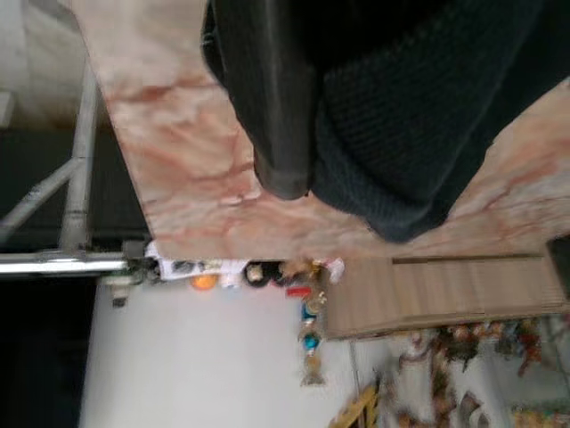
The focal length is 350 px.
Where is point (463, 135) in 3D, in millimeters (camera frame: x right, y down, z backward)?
(36, -18, -72)

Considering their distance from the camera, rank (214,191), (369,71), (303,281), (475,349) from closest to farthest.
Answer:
(369,71) < (214,191) < (475,349) < (303,281)

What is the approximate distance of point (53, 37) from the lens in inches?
39.42

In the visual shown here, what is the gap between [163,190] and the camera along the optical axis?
39.2 cm

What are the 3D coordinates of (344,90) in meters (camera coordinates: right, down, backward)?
(0.011, -0.025, -0.066)

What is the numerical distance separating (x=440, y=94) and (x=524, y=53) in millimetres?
48

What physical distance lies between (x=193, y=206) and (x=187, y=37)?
9.95 inches

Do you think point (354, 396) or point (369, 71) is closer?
point (369, 71)

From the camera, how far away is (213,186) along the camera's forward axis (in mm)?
392

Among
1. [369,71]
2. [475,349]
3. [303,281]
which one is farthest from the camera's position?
[303,281]

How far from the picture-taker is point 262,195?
42.1 cm

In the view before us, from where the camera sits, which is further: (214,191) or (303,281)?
(303,281)

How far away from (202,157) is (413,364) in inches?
44.48

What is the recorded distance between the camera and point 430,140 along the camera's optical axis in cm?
7.1

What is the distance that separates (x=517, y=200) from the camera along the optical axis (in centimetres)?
51.4

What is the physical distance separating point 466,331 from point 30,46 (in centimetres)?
148.4

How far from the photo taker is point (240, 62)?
0.078 metres

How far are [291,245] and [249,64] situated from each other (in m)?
0.557

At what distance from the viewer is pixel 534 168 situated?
1.366ft

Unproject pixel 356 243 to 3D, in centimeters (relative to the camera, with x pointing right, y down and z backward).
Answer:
(12.9, 4.1, -65.1)

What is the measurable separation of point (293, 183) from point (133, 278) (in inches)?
51.48

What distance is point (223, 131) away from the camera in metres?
0.297

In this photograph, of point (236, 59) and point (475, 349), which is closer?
point (236, 59)
